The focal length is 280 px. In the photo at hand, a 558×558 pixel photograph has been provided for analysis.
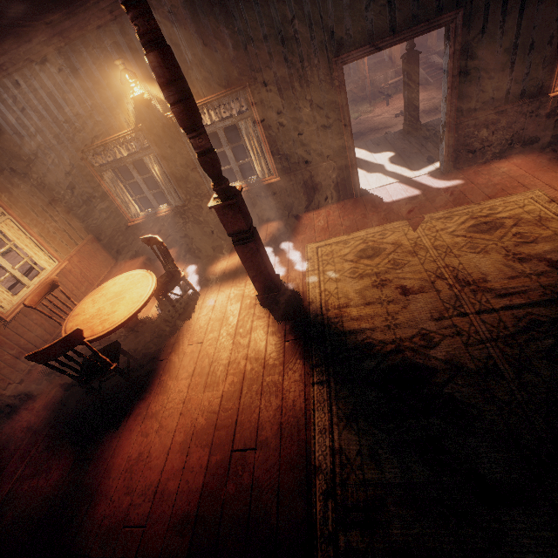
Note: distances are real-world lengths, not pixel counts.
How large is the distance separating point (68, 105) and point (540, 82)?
778cm

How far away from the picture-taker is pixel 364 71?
13211 millimetres

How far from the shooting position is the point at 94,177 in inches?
225

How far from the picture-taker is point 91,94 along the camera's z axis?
476 centimetres

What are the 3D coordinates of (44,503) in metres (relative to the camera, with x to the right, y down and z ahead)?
(-2.47, 2.36, 2.93)

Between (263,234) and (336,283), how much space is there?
2333 millimetres

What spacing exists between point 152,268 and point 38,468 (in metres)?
3.79

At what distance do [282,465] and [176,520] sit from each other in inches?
40.6

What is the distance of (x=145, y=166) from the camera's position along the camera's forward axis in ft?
52.1

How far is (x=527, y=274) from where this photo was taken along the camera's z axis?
3.07m

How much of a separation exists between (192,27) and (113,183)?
3190mm

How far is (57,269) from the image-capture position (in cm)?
554

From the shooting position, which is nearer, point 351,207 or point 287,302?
point 287,302

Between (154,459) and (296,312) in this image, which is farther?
(296,312)

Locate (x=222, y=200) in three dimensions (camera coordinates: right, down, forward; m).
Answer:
(-0.63, -0.88, 3.14)

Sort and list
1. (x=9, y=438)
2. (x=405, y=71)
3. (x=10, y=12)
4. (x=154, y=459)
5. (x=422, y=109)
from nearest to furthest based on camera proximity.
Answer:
(x=154, y=459) < (x=10, y=12) < (x=9, y=438) < (x=405, y=71) < (x=422, y=109)

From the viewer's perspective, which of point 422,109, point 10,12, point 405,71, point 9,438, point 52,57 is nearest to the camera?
point 10,12

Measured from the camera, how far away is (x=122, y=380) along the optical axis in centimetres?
390

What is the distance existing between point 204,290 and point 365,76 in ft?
46.2

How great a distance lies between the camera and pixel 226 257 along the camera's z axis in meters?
5.50

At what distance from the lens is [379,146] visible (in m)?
7.20

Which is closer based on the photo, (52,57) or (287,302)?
(287,302)

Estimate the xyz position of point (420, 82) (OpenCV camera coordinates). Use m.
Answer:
(7.04, -9.77, 13.87)
